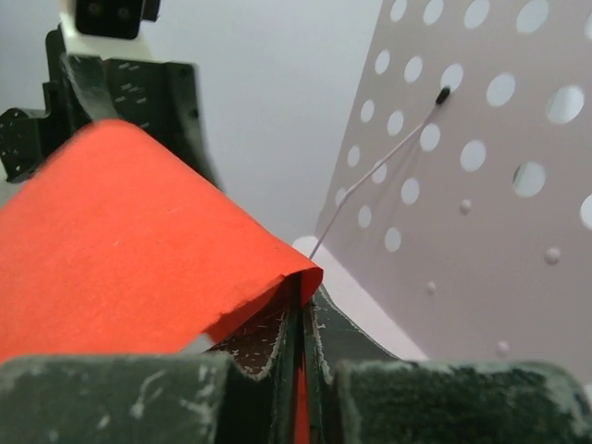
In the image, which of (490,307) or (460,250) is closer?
(490,307)

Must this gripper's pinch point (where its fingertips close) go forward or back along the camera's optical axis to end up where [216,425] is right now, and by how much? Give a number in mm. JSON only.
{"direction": "back", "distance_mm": 117}

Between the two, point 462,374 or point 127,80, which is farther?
point 127,80

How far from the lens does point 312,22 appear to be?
25.97 inches

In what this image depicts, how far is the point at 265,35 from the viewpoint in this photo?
0.661 metres

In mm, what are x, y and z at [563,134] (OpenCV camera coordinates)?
(145, -47, 208)

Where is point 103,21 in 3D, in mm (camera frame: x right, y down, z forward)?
(-131, -137, 277)

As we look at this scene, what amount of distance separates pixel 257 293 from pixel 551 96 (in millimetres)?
202

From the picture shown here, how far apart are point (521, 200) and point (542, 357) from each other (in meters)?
0.089

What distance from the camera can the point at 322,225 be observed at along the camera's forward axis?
425mm

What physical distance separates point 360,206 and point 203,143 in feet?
0.507

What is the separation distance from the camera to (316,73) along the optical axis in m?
0.695

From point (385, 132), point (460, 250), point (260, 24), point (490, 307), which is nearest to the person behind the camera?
point (490, 307)

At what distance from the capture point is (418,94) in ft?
0.999

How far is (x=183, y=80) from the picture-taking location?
0.295m

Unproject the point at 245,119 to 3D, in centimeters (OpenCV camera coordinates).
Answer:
(-8.8, -18.0, 70.9)

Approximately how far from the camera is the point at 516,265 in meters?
0.229

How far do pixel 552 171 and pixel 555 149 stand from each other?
0.012m

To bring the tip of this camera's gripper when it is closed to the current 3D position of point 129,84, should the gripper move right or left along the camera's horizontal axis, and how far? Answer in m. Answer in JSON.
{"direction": "left", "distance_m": 0.117}

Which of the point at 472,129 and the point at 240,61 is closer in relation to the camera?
the point at 472,129

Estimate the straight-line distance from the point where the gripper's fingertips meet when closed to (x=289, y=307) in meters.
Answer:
0.043

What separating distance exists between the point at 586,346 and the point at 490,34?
0.636 ft

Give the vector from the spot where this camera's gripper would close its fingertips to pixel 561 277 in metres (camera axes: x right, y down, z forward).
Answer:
(0.139, 0.008, 0.057)

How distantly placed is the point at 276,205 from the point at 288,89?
216 millimetres

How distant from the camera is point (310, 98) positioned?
2.325 ft

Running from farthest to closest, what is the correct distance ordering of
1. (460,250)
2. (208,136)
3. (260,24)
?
(208,136) > (260,24) > (460,250)

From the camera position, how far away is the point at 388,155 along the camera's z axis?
0.332 meters
